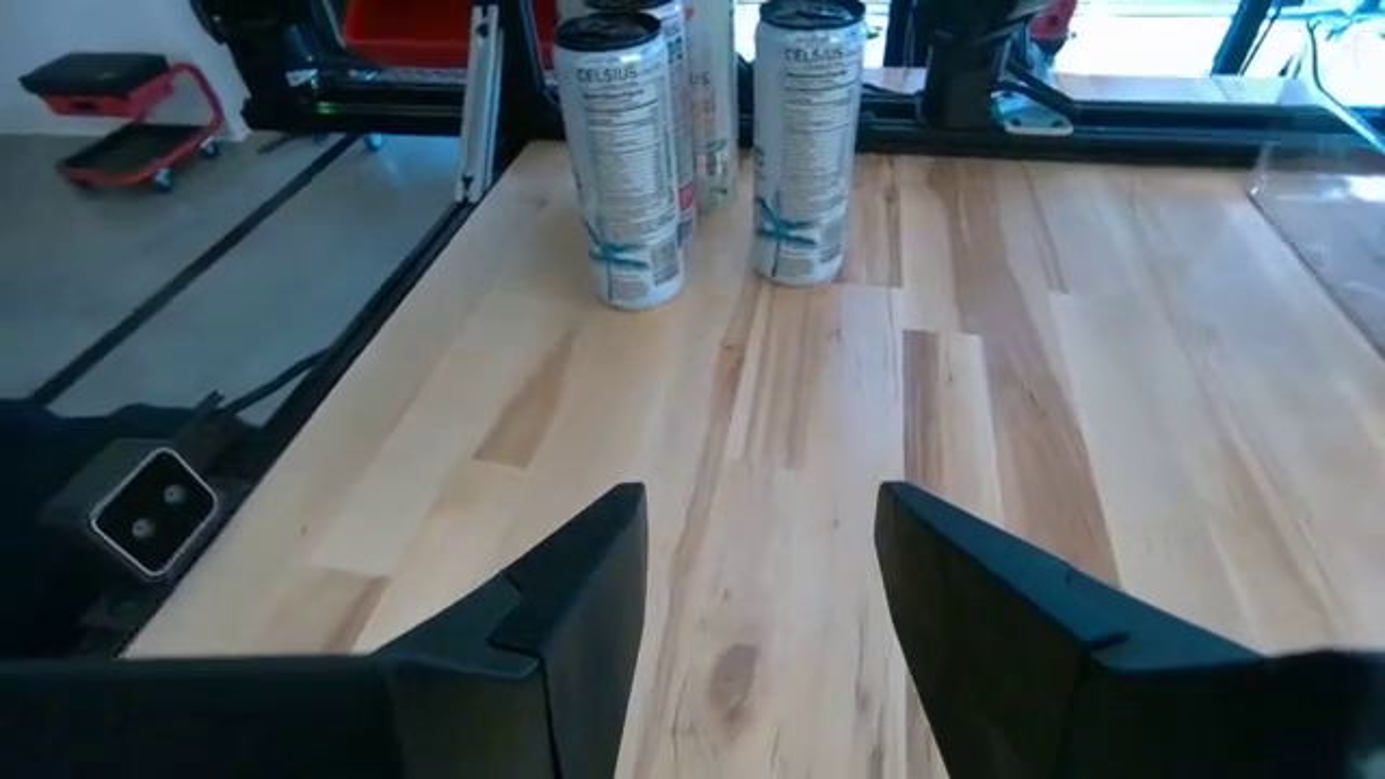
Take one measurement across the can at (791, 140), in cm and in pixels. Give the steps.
Actual span ≈ 5.4 cm
Endpoints: (753, 138), (853, 144)
Span in pixels = √((853 − 753)² + (144 − 138)²) = 100 px
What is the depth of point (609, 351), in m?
0.41
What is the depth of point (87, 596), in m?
0.30
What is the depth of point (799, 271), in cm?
43.7
